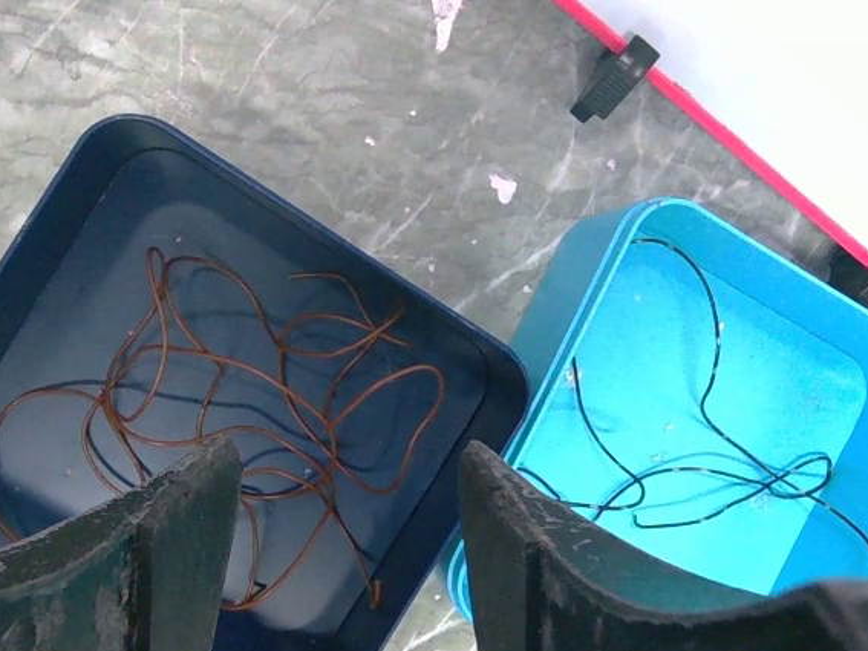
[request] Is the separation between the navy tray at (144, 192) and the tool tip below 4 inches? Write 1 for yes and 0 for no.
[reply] 0
